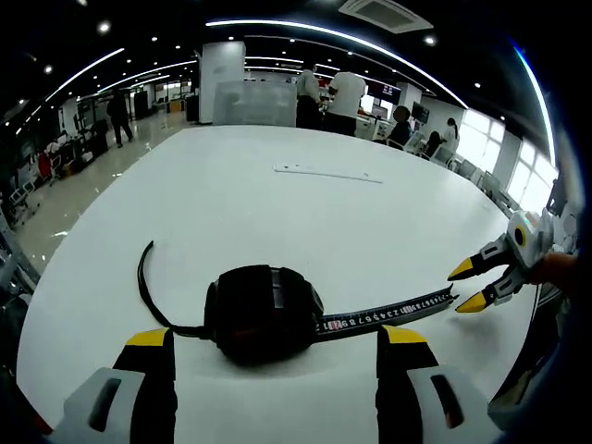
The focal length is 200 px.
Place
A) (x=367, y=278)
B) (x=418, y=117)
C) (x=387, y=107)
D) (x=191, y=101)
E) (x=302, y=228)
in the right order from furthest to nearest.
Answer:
(x=191, y=101)
(x=387, y=107)
(x=418, y=117)
(x=302, y=228)
(x=367, y=278)

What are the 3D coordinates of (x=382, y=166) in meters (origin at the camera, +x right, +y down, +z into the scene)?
(0.333, -0.232, 0.582)

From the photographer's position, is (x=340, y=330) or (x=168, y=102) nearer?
(x=340, y=330)

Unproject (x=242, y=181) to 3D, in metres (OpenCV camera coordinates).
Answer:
(-0.086, -0.107, 0.381)

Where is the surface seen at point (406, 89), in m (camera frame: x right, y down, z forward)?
(3.742, -4.480, 3.880)

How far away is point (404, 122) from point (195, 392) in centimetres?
344.6

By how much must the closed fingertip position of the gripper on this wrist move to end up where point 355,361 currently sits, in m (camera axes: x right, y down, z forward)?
(0.064, 0.062, 0.034)

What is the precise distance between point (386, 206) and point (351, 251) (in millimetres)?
183

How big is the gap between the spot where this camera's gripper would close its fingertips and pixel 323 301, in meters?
0.094

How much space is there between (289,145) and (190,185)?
0.381 m

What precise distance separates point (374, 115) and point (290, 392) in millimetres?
5015

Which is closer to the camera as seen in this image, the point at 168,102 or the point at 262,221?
the point at 262,221

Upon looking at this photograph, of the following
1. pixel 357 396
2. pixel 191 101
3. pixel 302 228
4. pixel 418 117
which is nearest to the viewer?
pixel 357 396

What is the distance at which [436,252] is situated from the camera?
27.8 centimetres

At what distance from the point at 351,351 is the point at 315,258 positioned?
0.124m

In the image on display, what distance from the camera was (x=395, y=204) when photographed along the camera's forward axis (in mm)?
385

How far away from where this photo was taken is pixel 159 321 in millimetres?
156

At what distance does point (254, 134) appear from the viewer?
2.275 feet

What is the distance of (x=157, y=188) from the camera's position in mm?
344

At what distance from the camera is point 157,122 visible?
12.404ft

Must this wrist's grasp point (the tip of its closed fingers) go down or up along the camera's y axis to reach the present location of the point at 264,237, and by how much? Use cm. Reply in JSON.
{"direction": "up", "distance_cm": 5.5}

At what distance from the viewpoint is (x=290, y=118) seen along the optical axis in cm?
97.9

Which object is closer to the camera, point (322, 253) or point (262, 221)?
point (322, 253)

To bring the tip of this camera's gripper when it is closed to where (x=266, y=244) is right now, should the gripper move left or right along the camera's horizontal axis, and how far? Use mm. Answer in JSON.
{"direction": "left", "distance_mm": 27}

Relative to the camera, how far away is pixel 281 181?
1.297ft

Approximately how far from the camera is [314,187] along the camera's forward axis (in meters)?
0.391

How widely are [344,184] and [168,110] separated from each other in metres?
6.383
